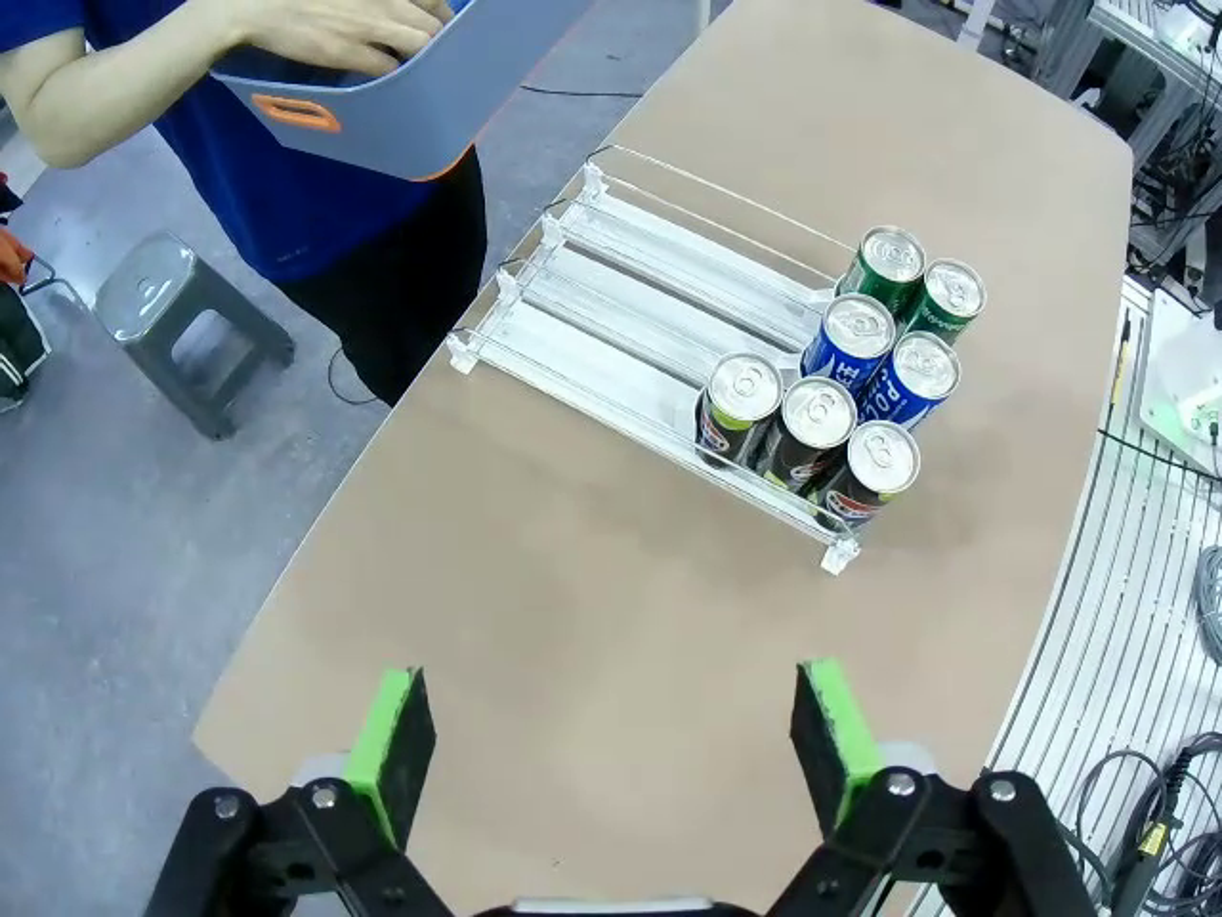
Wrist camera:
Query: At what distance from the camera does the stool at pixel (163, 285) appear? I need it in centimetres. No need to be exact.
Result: Approx. 119 cm.
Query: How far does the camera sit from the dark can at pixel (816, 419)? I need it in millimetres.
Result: Approx. 441 mm.
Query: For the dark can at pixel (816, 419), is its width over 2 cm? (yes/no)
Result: Yes.
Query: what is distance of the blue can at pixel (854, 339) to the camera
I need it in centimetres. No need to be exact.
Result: Approx. 44 cm.
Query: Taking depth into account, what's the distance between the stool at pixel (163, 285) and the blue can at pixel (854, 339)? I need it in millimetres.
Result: Approx. 1371 mm.
